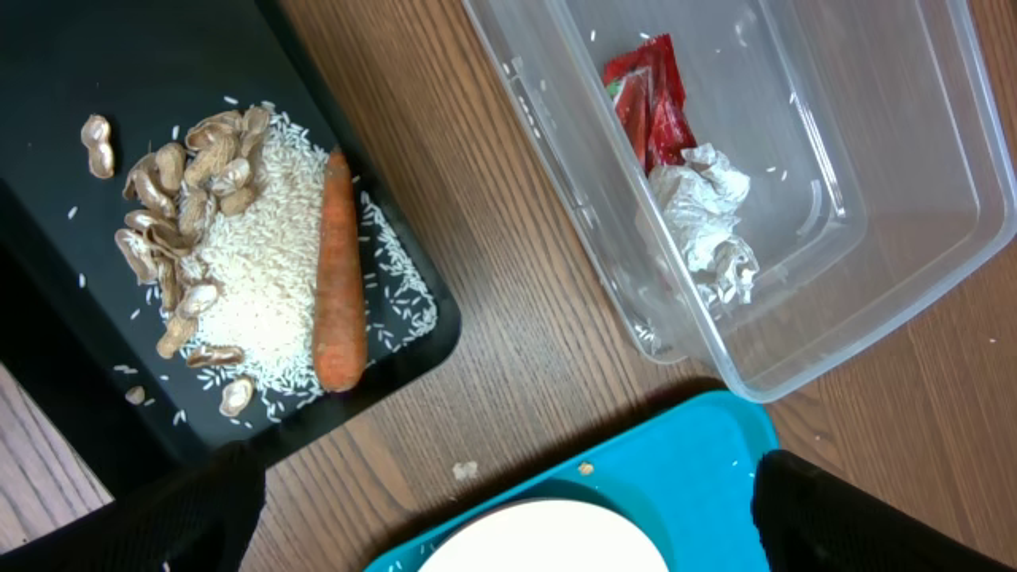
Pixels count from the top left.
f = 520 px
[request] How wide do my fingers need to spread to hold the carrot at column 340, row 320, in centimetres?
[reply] 2.1
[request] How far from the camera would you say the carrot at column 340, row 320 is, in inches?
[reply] 10.4
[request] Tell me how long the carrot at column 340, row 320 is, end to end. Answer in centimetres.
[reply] 12.4
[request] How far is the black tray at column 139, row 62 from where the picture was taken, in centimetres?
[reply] 25.4
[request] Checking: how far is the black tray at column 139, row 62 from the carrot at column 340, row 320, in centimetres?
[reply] 16.2
